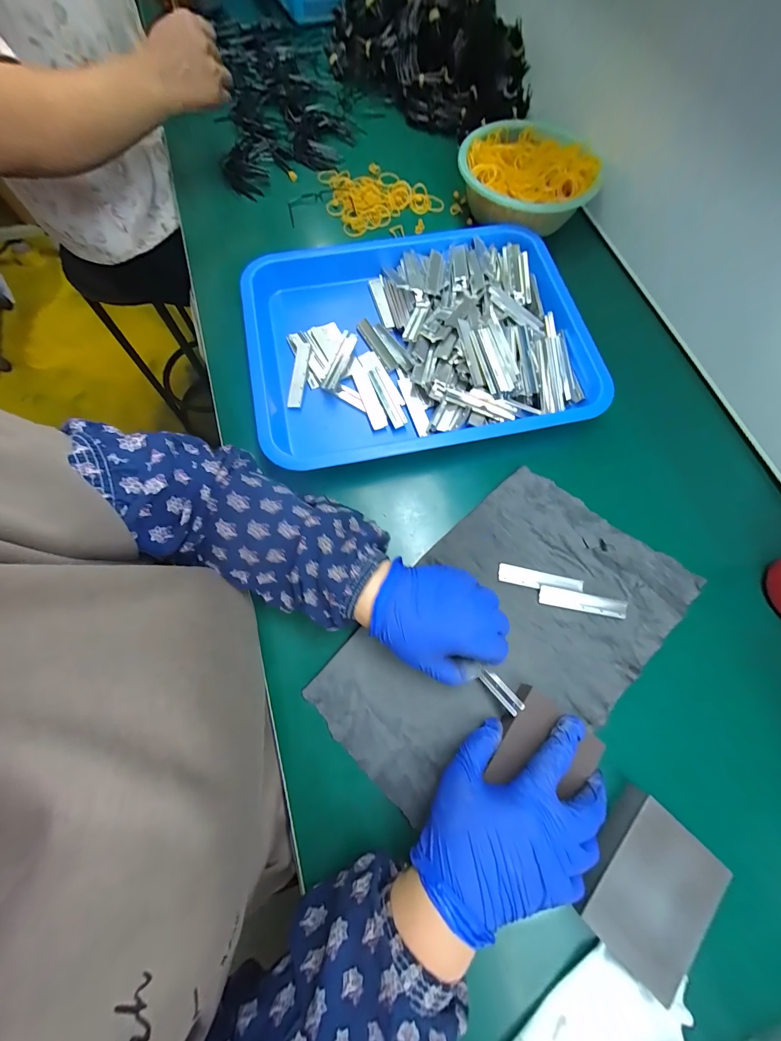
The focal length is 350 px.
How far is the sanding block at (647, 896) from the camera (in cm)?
25.7
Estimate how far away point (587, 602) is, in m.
0.331
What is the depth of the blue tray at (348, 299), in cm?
41.4
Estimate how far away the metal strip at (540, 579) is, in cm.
34.0
